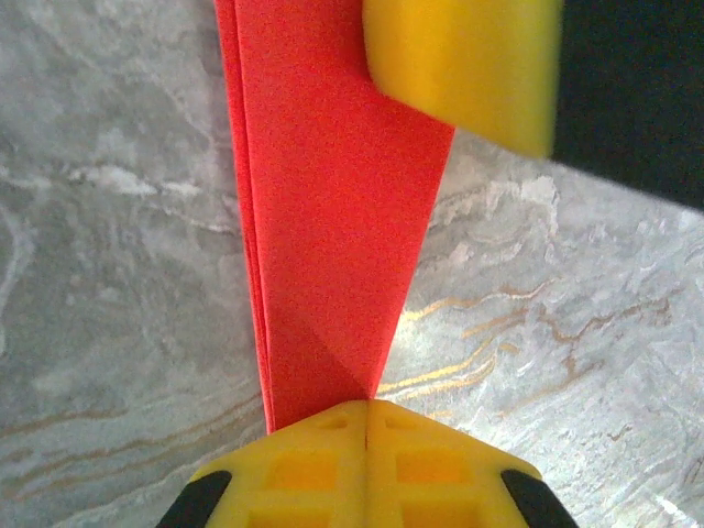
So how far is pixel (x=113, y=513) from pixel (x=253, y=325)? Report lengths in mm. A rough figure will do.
39 mm
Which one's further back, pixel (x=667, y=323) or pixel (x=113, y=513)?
pixel (x=667, y=323)
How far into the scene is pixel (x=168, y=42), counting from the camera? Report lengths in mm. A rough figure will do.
60 mm
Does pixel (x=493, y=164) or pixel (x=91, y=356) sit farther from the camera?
pixel (x=493, y=164)
